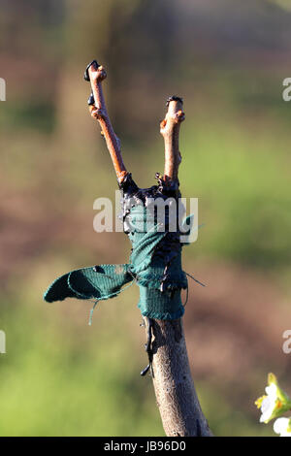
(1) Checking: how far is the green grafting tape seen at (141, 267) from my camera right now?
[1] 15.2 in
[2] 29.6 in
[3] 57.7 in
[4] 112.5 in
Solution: 1
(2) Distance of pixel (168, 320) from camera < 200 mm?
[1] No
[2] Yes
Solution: 1
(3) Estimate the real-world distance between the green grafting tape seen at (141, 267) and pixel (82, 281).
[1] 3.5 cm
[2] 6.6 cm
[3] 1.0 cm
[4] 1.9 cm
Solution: 1
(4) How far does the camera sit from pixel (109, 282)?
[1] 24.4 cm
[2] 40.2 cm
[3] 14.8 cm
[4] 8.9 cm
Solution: 2
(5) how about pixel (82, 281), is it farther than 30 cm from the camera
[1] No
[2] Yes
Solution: 2
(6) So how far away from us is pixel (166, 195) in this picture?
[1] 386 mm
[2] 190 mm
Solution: 1
